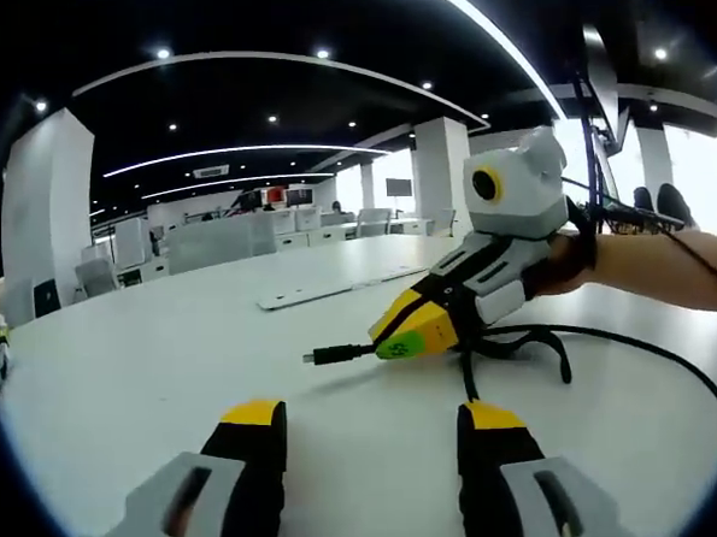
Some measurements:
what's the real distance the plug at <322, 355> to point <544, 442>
13.6 cm
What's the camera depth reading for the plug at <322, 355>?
14.6 cm
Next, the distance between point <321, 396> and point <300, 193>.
558.6 cm
